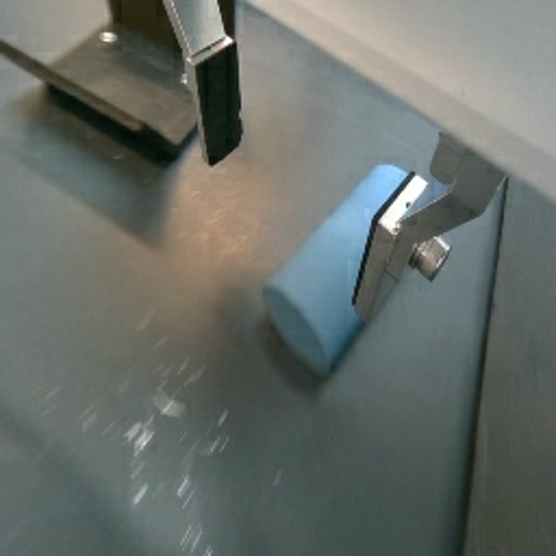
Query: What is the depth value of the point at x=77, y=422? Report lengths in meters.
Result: 0.149 meters
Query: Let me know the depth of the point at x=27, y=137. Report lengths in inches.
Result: 8.8 inches
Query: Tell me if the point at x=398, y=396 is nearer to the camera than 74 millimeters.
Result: No
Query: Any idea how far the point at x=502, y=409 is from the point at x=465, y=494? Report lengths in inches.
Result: 1.3 inches
